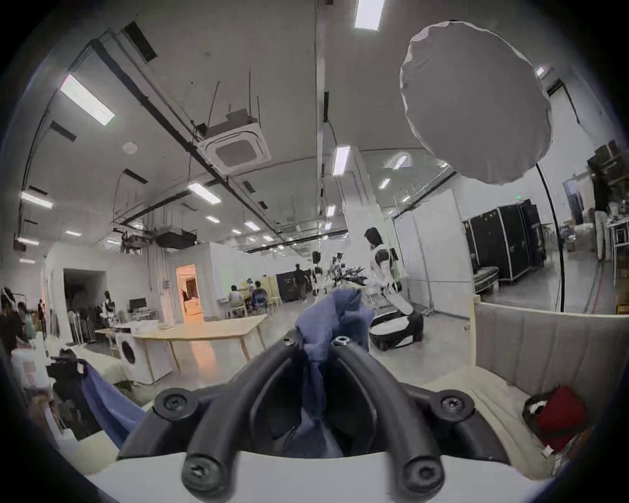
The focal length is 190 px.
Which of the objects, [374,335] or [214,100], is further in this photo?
[214,100]

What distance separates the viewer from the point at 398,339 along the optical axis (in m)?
1.923

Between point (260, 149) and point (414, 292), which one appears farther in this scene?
point (414, 292)

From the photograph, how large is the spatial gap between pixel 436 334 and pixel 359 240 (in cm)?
406.0

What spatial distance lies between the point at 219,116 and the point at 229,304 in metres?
5.864

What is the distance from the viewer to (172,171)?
4425mm

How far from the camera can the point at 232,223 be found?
27.914 ft

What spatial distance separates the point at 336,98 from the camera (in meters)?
3.660

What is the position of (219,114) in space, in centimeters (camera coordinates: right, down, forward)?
(-236.7, -342.4, 340.4)

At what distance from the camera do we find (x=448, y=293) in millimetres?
2249

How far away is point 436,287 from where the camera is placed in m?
2.545

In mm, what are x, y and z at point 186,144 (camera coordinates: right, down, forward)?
(-2216, -1855, 2374)

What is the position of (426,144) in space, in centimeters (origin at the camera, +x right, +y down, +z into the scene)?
(65.3, -62.5, 83.8)

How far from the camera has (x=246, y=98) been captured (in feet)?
10.494

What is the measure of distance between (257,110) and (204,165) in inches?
79.99

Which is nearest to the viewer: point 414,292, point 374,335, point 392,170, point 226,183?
point 374,335

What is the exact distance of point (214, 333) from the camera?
1556mm

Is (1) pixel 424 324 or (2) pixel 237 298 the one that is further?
(2) pixel 237 298

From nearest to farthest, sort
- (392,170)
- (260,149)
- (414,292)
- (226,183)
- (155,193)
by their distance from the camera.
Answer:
(260,149) → (414,292) → (226,183) → (155,193) → (392,170)

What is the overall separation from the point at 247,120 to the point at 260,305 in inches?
225.17

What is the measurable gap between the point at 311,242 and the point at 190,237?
5222mm

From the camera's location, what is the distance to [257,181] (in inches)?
272.01

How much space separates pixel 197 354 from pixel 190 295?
4.359 meters
